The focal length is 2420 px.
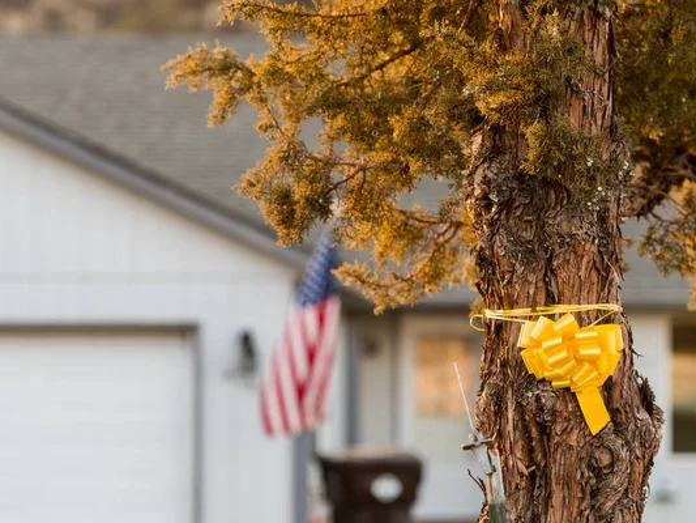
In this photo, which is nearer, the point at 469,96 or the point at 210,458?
the point at 469,96

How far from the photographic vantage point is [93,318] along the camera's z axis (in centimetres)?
1944

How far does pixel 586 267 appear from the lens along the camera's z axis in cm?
802

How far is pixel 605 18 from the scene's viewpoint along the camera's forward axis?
8.37 metres

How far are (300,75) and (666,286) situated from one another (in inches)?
595

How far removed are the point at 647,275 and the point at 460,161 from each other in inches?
627

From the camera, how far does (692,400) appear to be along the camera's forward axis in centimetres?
2530

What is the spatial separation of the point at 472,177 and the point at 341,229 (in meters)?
1.25

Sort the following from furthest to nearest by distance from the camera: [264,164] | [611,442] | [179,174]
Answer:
1. [179,174]
2. [264,164]
3. [611,442]

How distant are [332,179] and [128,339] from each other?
33.8 feet

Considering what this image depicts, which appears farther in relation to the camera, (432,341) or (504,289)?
(432,341)

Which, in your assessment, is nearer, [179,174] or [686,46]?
[686,46]

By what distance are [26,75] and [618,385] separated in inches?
883

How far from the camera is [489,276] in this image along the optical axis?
827 cm

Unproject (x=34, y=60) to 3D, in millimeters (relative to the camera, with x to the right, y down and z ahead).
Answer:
(-3988, -2551, 30814)

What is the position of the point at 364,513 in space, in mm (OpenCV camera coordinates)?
(145, 2149, 20703)

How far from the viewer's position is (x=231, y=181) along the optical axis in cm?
2450

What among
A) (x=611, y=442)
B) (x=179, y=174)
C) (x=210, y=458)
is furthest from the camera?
(x=179, y=174)

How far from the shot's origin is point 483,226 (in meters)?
8.21

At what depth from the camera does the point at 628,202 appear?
10.5 m

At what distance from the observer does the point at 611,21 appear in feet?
27.8

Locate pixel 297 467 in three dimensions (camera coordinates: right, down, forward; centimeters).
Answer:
(-42, 168, 1973)

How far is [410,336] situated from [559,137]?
18969mm
